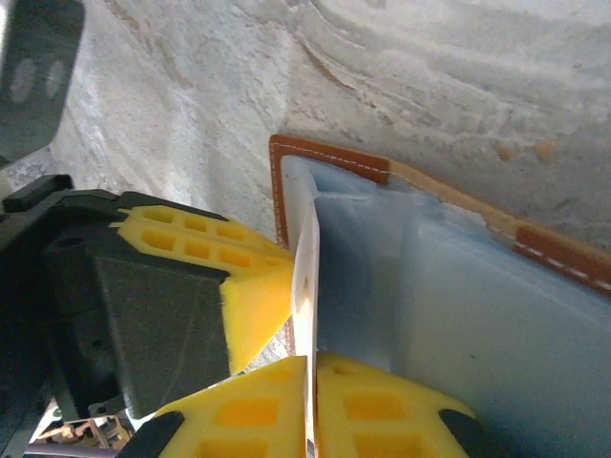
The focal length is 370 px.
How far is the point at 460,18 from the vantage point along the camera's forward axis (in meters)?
0.078

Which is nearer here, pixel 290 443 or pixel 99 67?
pixel 290 443

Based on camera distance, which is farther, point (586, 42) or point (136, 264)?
point (136, 264)

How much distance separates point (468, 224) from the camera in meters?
0.084

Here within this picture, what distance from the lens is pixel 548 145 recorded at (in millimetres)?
73

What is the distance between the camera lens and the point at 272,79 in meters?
0.127

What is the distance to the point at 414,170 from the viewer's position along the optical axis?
96 mm

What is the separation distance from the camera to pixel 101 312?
4.05 inches

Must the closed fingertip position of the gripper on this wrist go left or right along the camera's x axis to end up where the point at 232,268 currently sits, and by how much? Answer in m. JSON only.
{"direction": "left", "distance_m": 0.023}

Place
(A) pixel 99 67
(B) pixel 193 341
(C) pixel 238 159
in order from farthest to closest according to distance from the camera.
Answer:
(A) pixel 99 67, (C) pixel 238 159, (B) pixel 193 341

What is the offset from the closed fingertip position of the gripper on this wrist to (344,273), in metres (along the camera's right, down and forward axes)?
(0.010, -0.022, 0.018)

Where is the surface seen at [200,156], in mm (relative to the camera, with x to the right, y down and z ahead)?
(-52, -36, 183)

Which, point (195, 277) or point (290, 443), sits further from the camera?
point (195, 277)

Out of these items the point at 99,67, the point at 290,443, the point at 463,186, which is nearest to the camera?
the point at 290,443

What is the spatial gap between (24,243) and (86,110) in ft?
0.868

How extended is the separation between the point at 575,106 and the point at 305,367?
74 mm

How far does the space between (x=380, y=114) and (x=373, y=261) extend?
0.131ft

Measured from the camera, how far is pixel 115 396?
0.118 meters

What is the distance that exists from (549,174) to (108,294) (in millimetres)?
108

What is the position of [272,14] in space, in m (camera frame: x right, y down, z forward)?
(-0.011, -0.068, 0.117)

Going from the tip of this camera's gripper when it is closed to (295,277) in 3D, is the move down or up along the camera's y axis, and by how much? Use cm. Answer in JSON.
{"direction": "up", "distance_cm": 2.0}

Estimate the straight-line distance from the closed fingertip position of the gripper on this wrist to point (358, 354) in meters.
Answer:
0.026

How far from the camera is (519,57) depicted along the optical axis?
7.2cm

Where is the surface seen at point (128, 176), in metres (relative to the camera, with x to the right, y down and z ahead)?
(-0.135, -0.040, 0.281)

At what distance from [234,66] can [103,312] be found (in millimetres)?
97

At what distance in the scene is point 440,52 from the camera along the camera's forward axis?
0.083 meters
